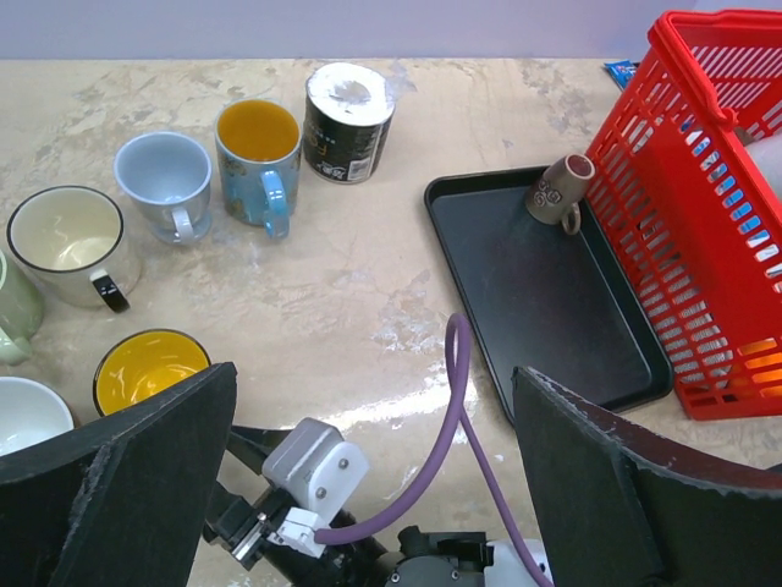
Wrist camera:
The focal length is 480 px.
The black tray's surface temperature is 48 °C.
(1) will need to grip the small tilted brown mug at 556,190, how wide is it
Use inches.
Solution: 2.5 in
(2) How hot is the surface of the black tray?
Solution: The black tray's surface is at 48 °C.
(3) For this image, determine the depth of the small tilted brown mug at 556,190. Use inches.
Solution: 24.1 in
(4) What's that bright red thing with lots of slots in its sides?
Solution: It's a plastic basket.
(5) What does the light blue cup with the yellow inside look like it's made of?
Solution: It looks like glazed ceramic.
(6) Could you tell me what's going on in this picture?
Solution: A robot gripper with dark fingers hangs over a pale mottled surface holding assorted mugs and bowls, a dark can-like container, a black tray with a brown mug in it, and a red plastic basket.
